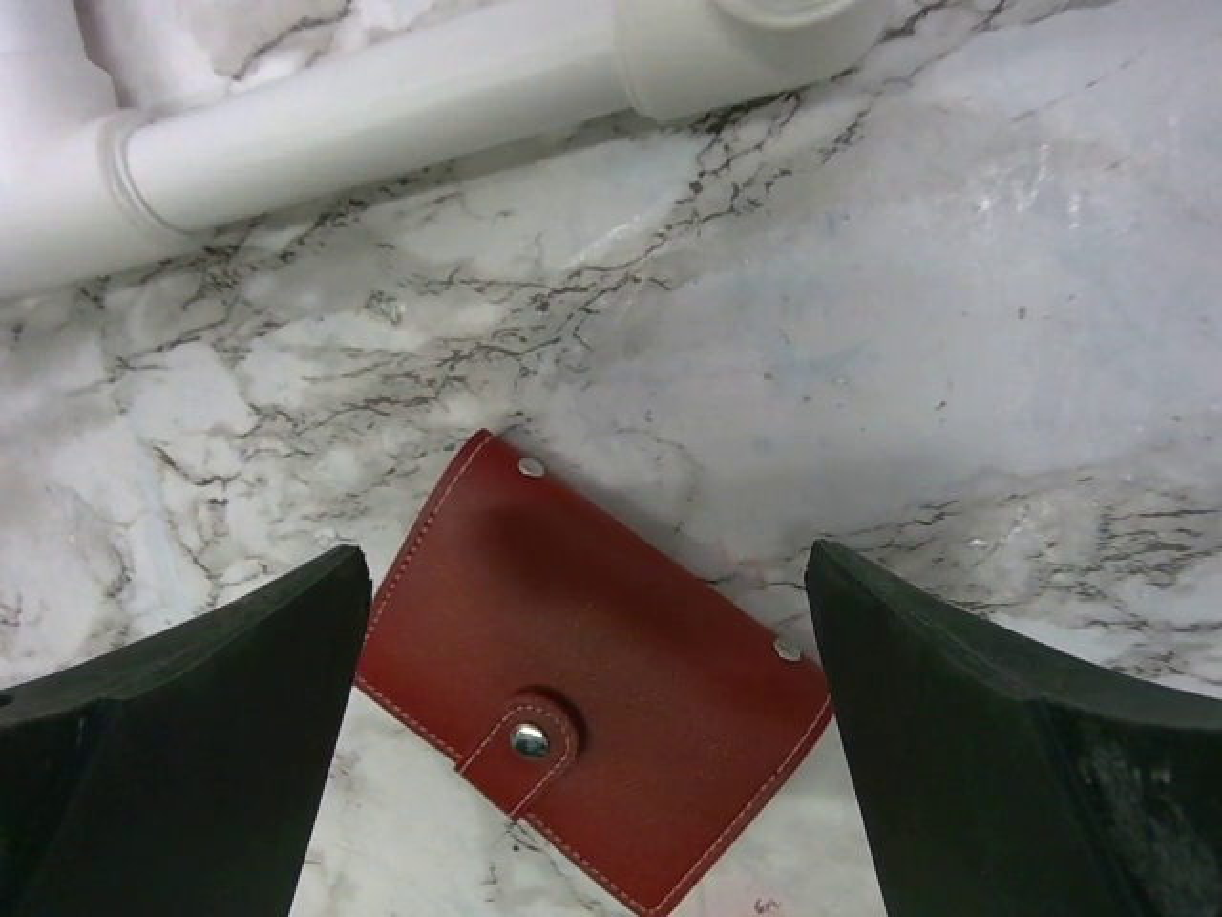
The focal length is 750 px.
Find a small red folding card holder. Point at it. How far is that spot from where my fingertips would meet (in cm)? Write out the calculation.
Where the fingertips would meet: pixel (585, 562), depth ≈ 14.9 cm
Small red folding card holder: pixel (631, 717), depth ≈ 17.0 cm
Forward = object depth − fingertip depth = 17.0 − 14.9 = 2.1 cm
Right of the fingertips ≈ 0.9 cm
Down from the fingertips ≈ 3.8 cm
Straight-line distance = √(forward² + right² + down²) = √(2.1² + 0.9² + 3.8²) = 4.4 cm
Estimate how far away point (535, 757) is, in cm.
17.9
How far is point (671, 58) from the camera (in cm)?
13.4
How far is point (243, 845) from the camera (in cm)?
9.7
